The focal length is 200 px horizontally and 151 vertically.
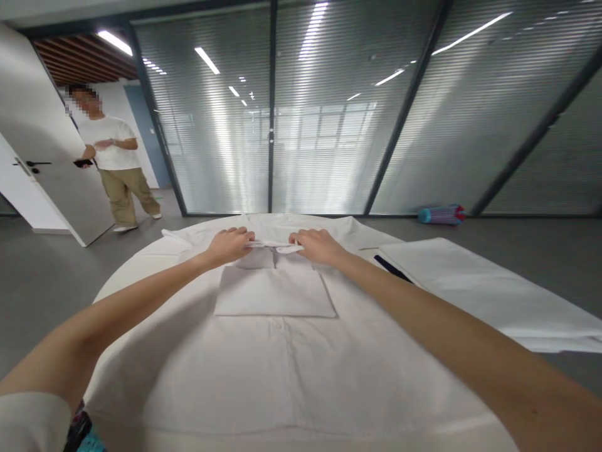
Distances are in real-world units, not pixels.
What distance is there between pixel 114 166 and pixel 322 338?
8.110 ft

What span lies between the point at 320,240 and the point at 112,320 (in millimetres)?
369

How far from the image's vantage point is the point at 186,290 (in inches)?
14.64

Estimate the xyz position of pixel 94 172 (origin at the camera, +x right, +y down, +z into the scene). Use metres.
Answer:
(-2.779, -0.979, 2.051)

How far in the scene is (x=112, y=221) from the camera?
209.4 centimetres

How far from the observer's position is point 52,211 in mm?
1346

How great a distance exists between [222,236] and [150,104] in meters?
2.127

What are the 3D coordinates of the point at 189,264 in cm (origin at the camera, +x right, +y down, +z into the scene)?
(-18.9, 9.0, 30.5)

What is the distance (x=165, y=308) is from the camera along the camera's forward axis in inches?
12.85

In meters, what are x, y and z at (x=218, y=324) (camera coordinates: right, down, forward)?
(-0.142, 0.227, 0.321)

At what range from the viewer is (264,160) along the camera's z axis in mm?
4710

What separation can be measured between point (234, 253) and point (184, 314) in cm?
17.6

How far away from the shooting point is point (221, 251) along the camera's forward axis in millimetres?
361

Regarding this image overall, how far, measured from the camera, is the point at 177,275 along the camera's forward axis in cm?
28.1

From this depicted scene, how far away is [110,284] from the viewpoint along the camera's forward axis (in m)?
0.358

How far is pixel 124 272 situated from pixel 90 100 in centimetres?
196.9

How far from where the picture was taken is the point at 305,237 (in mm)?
431
